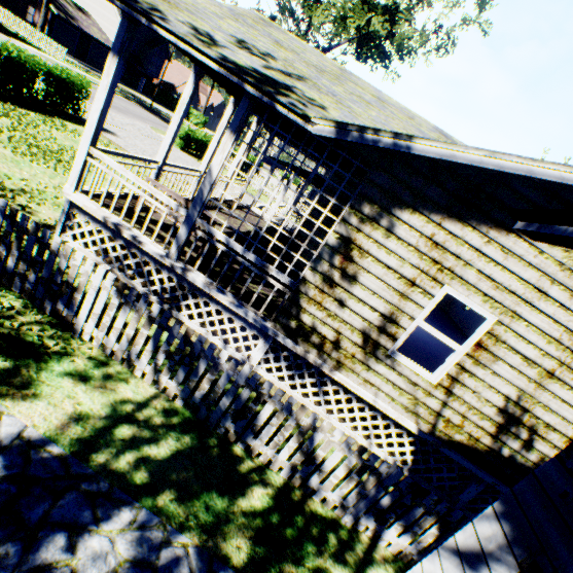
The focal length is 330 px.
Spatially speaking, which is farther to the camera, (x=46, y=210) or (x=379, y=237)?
(x=46, y=210)

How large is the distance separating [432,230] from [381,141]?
1691mm

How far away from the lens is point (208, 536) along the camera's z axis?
3.67m

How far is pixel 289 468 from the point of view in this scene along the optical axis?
4.80 metres

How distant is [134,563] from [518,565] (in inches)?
130

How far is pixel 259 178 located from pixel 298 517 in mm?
29906

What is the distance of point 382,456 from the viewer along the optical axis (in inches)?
264

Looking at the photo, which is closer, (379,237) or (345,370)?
(379,237)

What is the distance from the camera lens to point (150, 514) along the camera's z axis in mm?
3532

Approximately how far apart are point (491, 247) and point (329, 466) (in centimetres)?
423

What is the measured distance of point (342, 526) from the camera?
478 cm

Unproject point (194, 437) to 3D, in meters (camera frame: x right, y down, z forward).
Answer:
(-1.32, 2.19, 4.68)

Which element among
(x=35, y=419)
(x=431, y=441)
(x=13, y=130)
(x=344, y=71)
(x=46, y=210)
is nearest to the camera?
(x=35, y=419)

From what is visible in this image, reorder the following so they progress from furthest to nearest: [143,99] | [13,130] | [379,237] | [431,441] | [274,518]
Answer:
[143,99]
[13,130]
[431,441]
[379,237]
[274,518]

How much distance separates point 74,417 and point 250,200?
73.7 feet

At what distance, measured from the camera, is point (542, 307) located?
5.39 metres

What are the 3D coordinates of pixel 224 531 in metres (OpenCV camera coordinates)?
(-0.73, 2.90, 3.81)

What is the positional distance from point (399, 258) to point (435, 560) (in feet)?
13.3

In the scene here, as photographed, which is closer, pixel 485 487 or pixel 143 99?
pixel 485 487

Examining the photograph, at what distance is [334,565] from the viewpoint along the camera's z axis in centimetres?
420

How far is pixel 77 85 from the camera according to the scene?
621 inches

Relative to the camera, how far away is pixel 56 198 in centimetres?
845

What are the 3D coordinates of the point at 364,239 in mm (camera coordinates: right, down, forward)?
(1347, -811, 5715)
